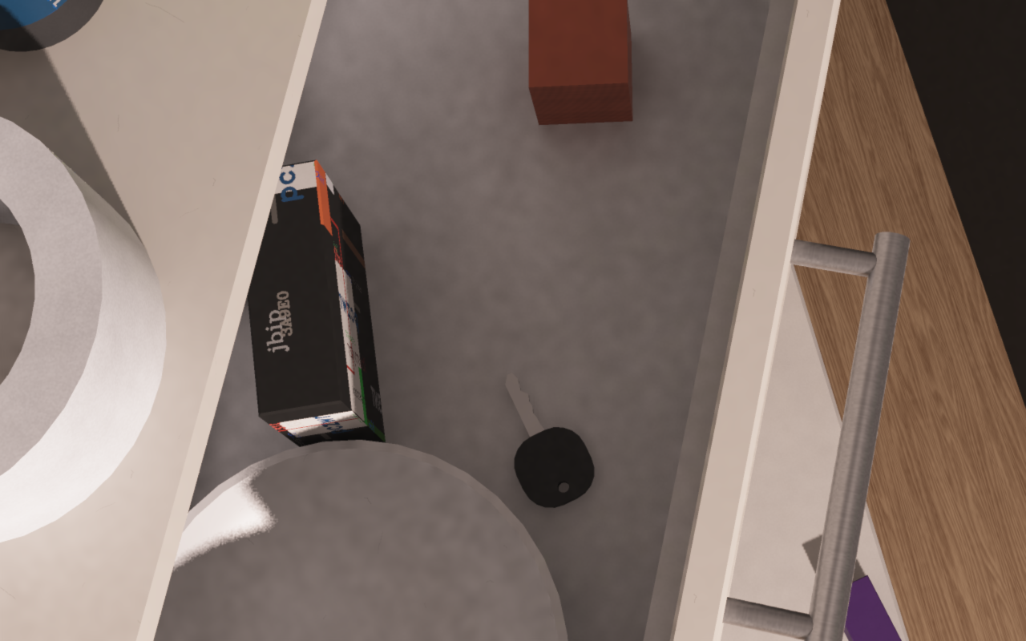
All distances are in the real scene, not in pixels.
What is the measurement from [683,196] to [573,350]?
7.0cm

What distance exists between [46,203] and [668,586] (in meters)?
0.196

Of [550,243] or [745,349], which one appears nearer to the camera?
[745,349]

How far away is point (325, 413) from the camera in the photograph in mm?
509

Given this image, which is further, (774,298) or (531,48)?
(531,48)

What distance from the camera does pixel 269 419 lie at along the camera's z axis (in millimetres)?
506

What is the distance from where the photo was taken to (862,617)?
79.6cm

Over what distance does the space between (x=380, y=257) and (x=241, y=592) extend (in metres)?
0.131

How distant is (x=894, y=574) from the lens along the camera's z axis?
173.4cm

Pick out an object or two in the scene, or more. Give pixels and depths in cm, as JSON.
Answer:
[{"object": "box", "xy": [313, 316], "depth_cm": 50.7}]

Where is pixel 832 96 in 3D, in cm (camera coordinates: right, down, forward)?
(38.1, -26.7, 188.8)

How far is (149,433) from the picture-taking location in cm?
43.2

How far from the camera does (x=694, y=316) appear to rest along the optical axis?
56.3 centimetres

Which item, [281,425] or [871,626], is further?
[871,626]

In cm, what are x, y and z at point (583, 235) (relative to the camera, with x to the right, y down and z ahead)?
(2.6, -3.1, 57.6)

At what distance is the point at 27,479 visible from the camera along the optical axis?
394 mm

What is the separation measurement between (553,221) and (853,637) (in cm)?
33.0

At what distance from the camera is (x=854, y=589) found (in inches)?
31.49
